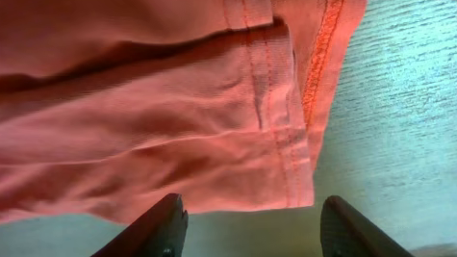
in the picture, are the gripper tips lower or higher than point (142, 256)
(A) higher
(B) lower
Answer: (A)
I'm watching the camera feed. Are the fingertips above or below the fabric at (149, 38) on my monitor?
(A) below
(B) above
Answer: (A)
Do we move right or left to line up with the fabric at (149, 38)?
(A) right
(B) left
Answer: (B)
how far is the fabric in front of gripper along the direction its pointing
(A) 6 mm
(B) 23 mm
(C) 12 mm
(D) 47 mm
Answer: (D)
